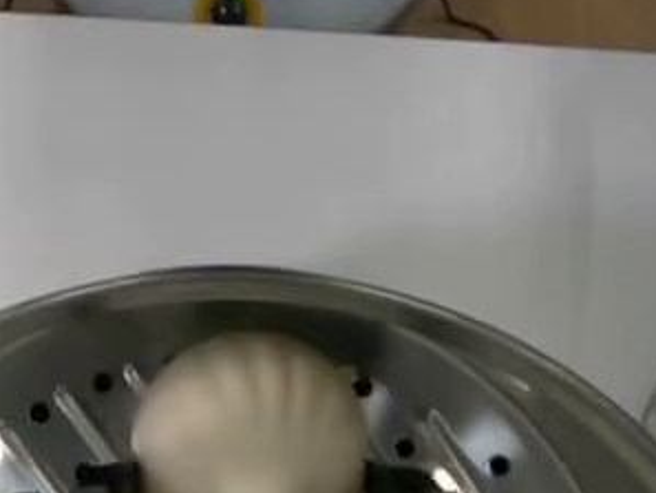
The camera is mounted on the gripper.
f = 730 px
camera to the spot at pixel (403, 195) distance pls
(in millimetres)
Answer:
About 402 millimetres
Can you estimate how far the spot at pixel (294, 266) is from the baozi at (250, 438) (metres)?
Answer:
About 0.181 metres
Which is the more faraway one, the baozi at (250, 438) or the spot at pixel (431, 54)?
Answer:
The spot at pixel (431, 54)
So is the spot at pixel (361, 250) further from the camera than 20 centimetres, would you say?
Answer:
Yes
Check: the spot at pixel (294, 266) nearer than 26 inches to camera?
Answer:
Yes
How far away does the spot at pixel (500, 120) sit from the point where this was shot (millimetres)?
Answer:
About 415 millimetres
